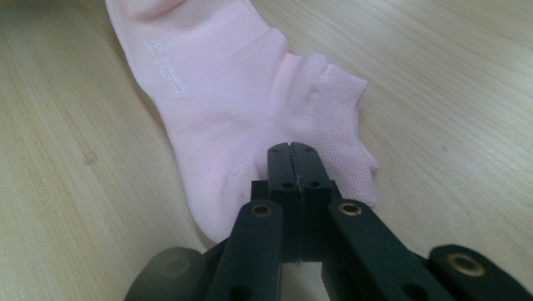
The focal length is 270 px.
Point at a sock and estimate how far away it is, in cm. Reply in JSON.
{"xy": [247, 97], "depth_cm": 12.7}
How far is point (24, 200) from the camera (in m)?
0.11
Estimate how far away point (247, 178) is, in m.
0.10
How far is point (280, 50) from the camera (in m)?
0.15
